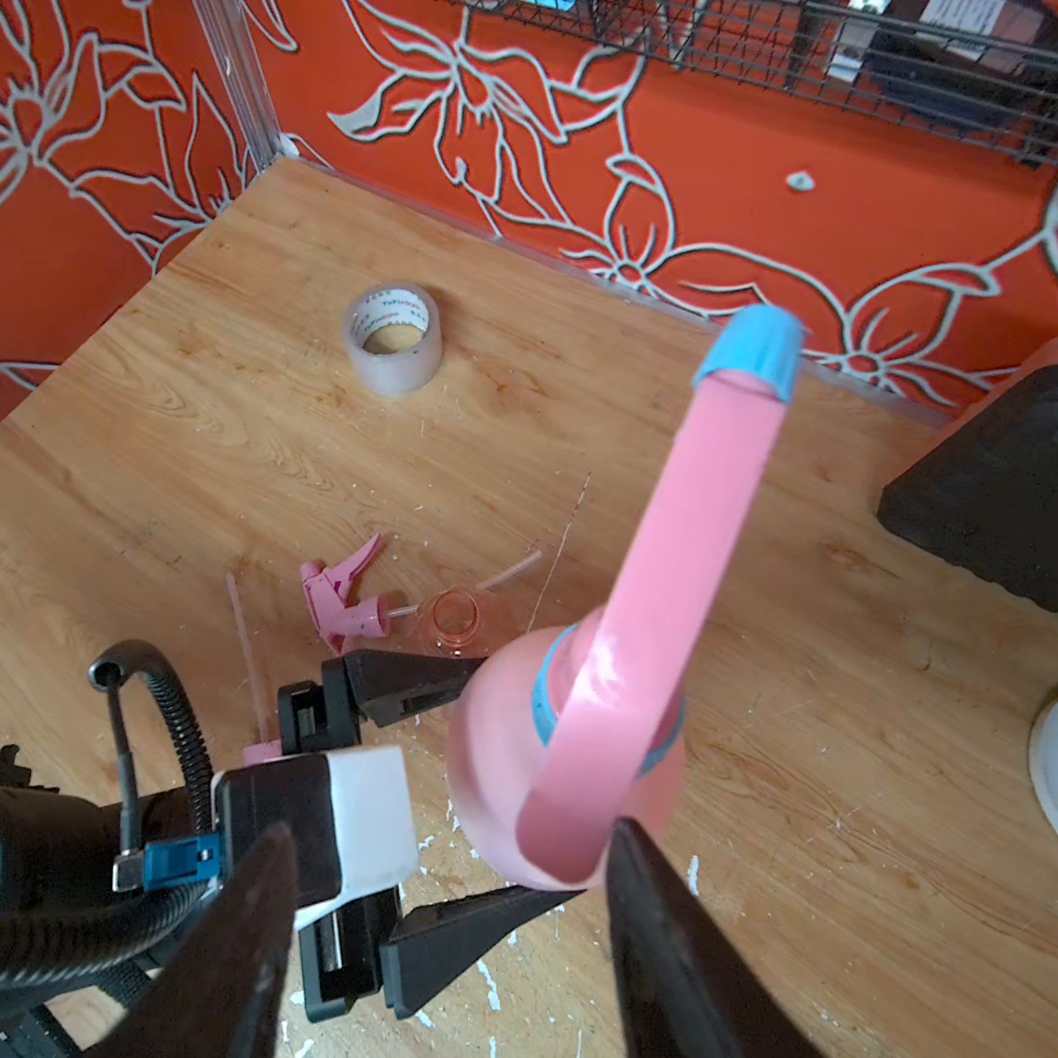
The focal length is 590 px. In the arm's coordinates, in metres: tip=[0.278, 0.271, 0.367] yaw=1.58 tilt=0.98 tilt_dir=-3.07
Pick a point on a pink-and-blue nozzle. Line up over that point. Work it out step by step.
Pink-and-blue nozzle: pixel (680, 567)
Going straight down, the gripper lands at: (498, 869)
Gap right in the image ~ 0.037 m
Gap up in the image ~ 0.039 m
Image right, in the arm's axes = (cos(yaw), sin(yaw)) = (cos(1.58), sin(1.58)) = (-0.009, 1.000)
Image up, in the arm's axes = (-sin(yaw), cos(yaw)) = (-1.000, -0.009)
Move = gap right * image right + gap up * image up = 0.037 * (-0.009, 1.000) + 0.039 * (-1.000, -0.009) = (-0.039, 0.037) m
Goal = tip + move = (0.278, 0.271) + (-0.039, 0.037) = (0.239, 0.308) m
Length of the move = sqrt((-0.039)**2 + 0.037**2) = 0.054 m
Already lined up (within 0.02 m)? 0.054 >= 0.02, so no
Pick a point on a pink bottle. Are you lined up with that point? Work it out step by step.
Pink bottle: pixel (477, 778)
Going straight down, the gripper lands at: (498, 869)
Gap right in the image ~ -0.002 m
Gap up in the image ~ 0.022 m
Image right, in the arm's axes = (cos(yaw), sin(yaw)) = (cos(1.58), sin(1.58)) = (-0.009, 1.000)
Image up, in the arm's axes = (-sin(yaw), cos(yaw)) = (-1.000, -0.009)
Move = gap right * image right + gap up * image up = -0.002 * (-0.009, 1.000) + 0.022 * (-1.000, -0.009) = (-0.022, -0.002) m
Goal = tip + move = (0.278, 0.271) + (-0.022, -0.002) = (0.256, 0.269) m
Length of the move = sqrt((-0.022)**2 + (-0.002)**2) = 0.022 m
Lined up (within 0.02 m)? 0.022 >= 0.02, so no
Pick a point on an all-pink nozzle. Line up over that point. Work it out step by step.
All-pink nozzle: pixel (345, 600)
Going straight down, the gripper lands at: (498, 869)
Gap right in the image ~ -0.119 m
Gap up in the image ~ 0.176 m
Image right, in the arm's axes = (cos(yaw), sin(yaw)) = (cos(1.58), sin(1.58)) = (-0.009, 1.000)
Image up, in the arm's axes = (-sin(yaw), cos(yaw)) = (-1.000, -0.009)
Move = gap right * image right + gap up * image up = -0.119 * (-0.009, 1.000) + 0.176 * (-1.000, -0.009) = (-0.175, -0.121) m
Goal = tip + move = (0.278, 0.271) + (-0.175, -0.121) = (0.103, 0.150) m
Length of the move = sqrt((-0.175)**2 + (-0.121)**2) = 0.213 m
Already lined up (within 0.02 m)? 0.213 >= 0.02, so no
